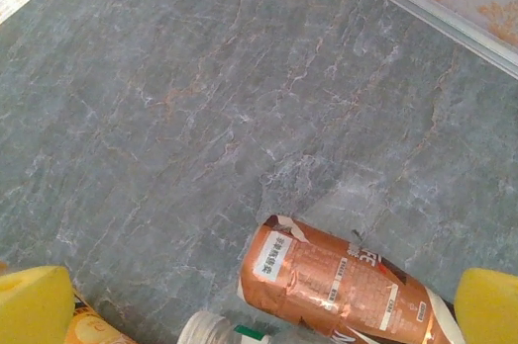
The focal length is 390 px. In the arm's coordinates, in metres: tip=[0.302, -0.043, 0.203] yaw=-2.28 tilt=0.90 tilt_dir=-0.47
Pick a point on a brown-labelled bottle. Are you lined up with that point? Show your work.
Brown-labelled bottle: at (349, 292)
Where the gripper would land if it went straight down: (331, 297)
Gap right in the picture ≈ 0.009 m
Gap up in the picture ≈ 0.003 m
Picture right, in the arm's axes = (cos(yaw), sin(yaw)) = (cos(-2.28), sin(-2.28)) = (-0.651, -0.759)
Picture up, in the arm's axes = (-sin(yaw), cos(yaw)) = (0.759, -0.651)
Move = gap right · picture right + gap up · picture up = 0.009 · (-0.651, -0.759) + 0.003 · (0.759, -0.651) = (-0.004, -0.009) m
New position = tip + move = (0.302, -0.043) + (-0.004, -0.009) = (0.298, -0.052) m
Distance to move = √((-0.004)² + (-0.009)²) = 0.010 m
Lined up (within 0.02 m)? 0.010 < 0.02, so yes
